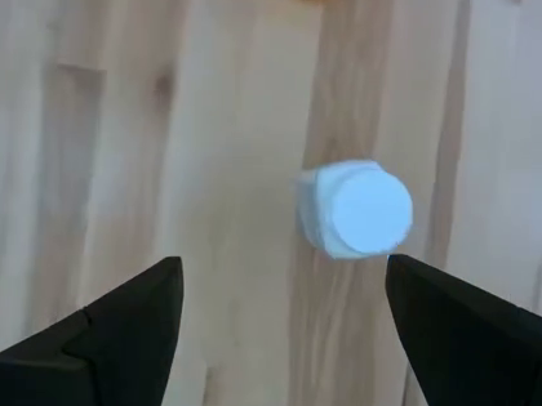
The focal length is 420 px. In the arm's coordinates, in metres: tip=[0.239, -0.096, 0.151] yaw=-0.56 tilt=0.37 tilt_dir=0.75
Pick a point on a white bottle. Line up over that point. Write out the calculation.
White bottle: pixel (352, 197)
Where the gripper would land: (238, 235)
Error right in the picture: about 0.047 m
Error up in the picture: about 0.023 m
Picture right, in the arm's axes = (cos(yaw), sin(yaw)) = (cos(-0.56), sin(-0.56)) = (0.847, -0.531)
Picture up, in the arm's axes = (-sin(yaw), cos(yaw)) = (0.531, 0.847)
Move = error right * picture right + error up * picture up = 0.047 * (0.847, -0.531) + 0.023 * (0.531, 0.847) = (0.052, -0.005) m
New position = tip + move = (0.239, -0.096) + (0.052, -0.005) = (0.291, -0.101) m
Distance to move = sqrt(0.052^2 + (-0.005)^2) = 0.052 m
Lined up before the move (within 0.02 m)? 0.052 >= 0.02, so no
